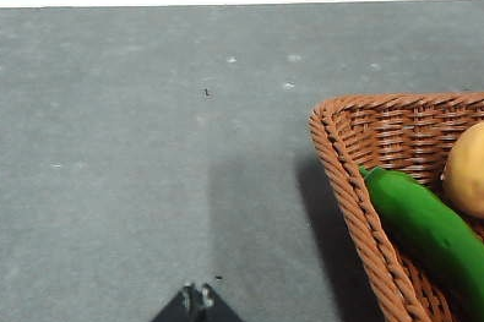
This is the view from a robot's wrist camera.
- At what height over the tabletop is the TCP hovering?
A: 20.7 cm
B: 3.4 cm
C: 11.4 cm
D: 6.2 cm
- C: 11.4 cm
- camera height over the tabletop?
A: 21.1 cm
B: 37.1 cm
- A: 21.1 cm
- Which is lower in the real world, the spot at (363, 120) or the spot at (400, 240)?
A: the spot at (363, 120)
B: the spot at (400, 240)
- B: the spot at (400, 240)
